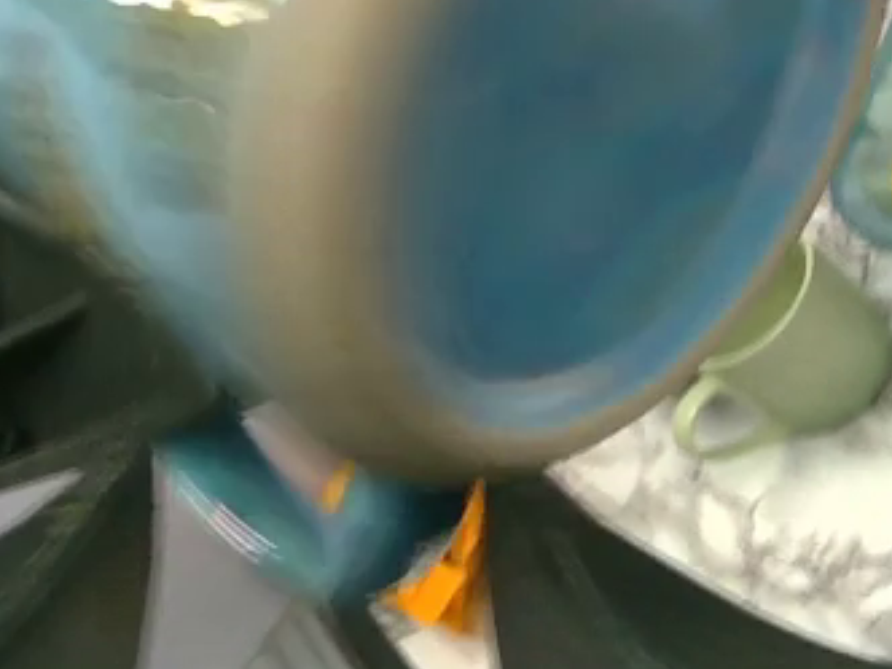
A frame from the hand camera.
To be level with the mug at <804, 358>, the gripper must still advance 23.5 centimeters.
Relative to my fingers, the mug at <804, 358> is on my right.
